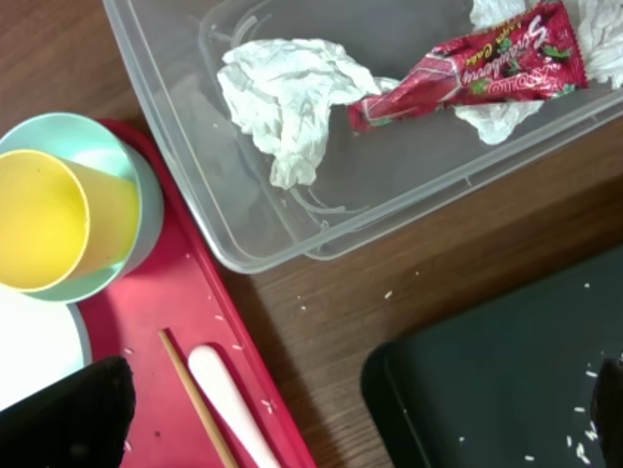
### How distant is the red snack wrapper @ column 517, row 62 from the gripper fingertips (cm)?
22.7

### Tell me the sideways distance I'd have to cover to line up with the cup. Give it in cm.
left by 19.0

### Suppose you drive the end effector forward by 40 cm. Would you still come up short of the cup? Yes or no?
no

